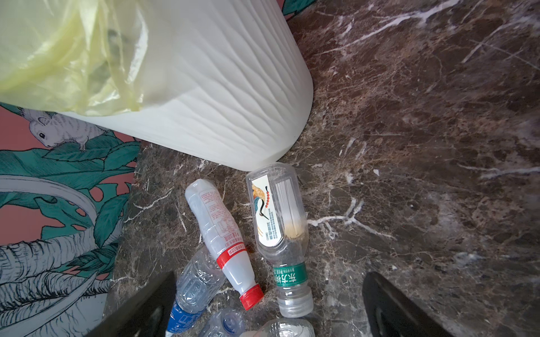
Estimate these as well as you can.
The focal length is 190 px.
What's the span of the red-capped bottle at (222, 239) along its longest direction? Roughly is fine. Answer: 196 millimeters
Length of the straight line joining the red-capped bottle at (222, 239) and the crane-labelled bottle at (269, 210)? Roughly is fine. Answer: 98 millimeters
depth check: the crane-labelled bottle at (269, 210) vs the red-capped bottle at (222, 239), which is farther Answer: The red-capped bottle
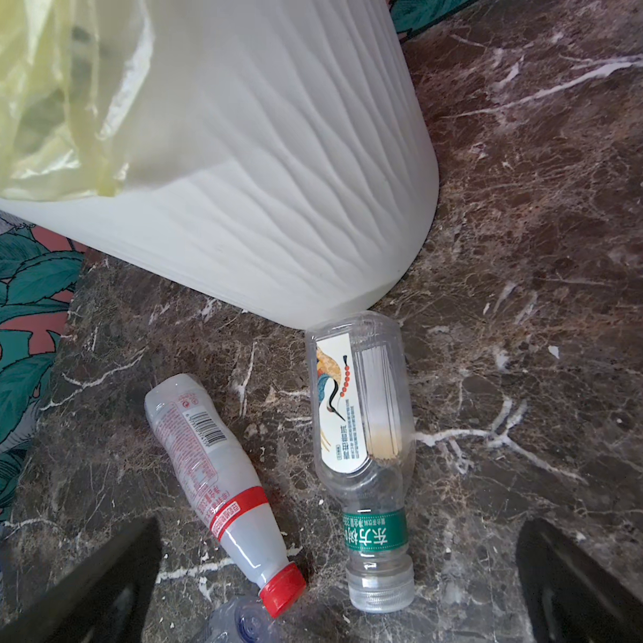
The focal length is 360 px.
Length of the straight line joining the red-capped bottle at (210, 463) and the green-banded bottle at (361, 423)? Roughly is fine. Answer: 141 millimeters
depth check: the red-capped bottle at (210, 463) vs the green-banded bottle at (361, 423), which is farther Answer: The red-capped bottle
